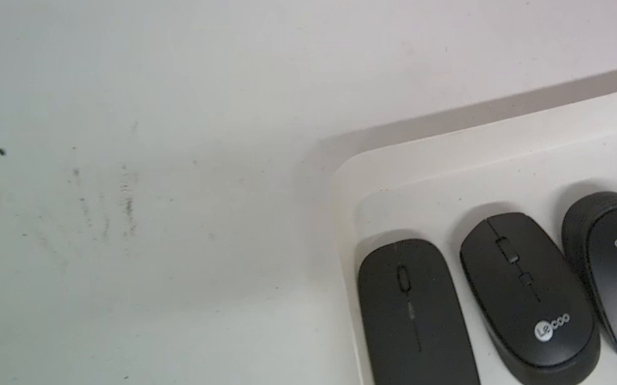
Tell me the distance from the camera to the point at (478, 379). (Unit: inches) A rough figure will do. 9in
Which is nearest the camera out of the round logo at (545, 331) and the point at (580, 137)? The round logo at (545, 331)
How far from the camera would you say the point at (218, 139) is (inches)? A rough figure will do. 13in
How far is the flat black mouse at (419, 345) from me, looking through this camera (inches)? A rough figure will do. 9in
The point at (155, 326) and the point at (4, 81): which of them is farther from the lens? The point at (4, 81)
